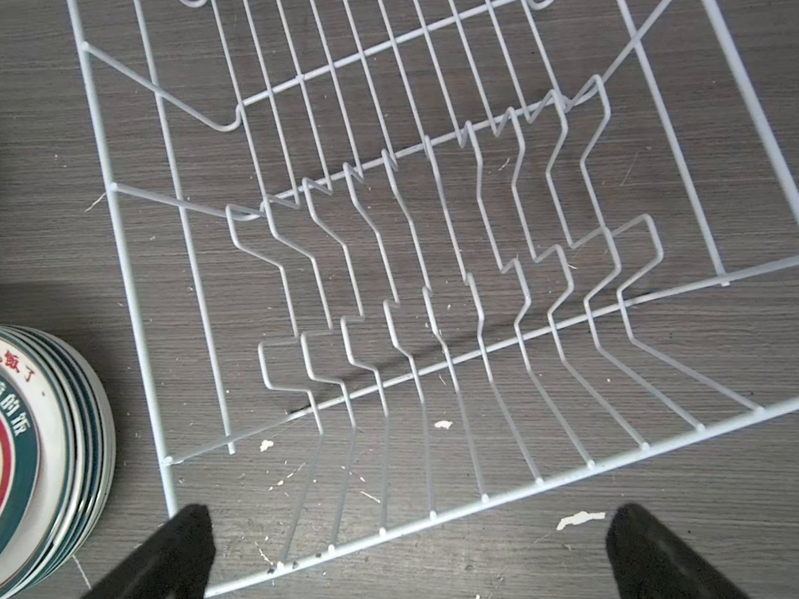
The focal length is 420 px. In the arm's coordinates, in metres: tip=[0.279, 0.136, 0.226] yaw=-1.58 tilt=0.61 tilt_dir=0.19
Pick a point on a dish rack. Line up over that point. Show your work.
Dish rack: pixel (517, 242)
Going straight down, the gripper lands at: (460, 404)
Error right in the image ≈ 0.043 m
Error up in the image ≈ 0.110 m
Image right, in the arm's axes = (cos(yaw), sin(yaw)) = (cos(-1.58), sin(-1.58)) = (-0.009, -1.000)
Image up, in the arm's axes = (-sin(yaw), cos(yaw)) = (1.000, -0.009)
Move = error right × image right + error up × image up = 0.043 × (-0.009, -1.000) + 0.110 × (1.000, -0.009) = (0.110, -0.044) m
Goal = tip + move = (0.279, 0.136) + (0.110, -0.044) = (0.389, 0.092) m
Distance to move = √(0.110² + (-0.044)²) = 0.118 m
Already lined up (within 0.02 m)? 0.118 ≥ 0.02, so no
